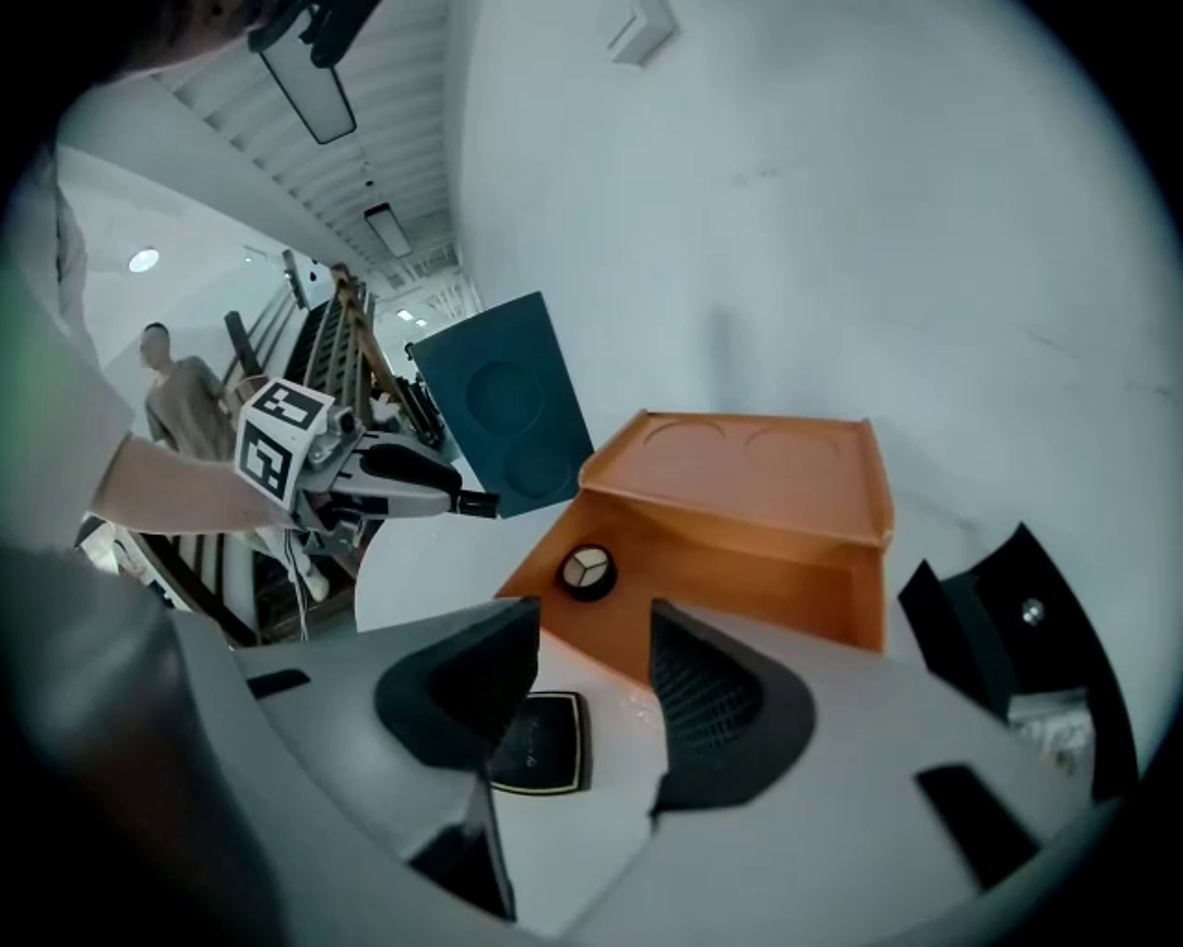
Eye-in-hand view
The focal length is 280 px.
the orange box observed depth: 17 cm
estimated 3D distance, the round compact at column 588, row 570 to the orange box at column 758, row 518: 14 cm
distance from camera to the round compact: 23 cm
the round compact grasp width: 5 cm
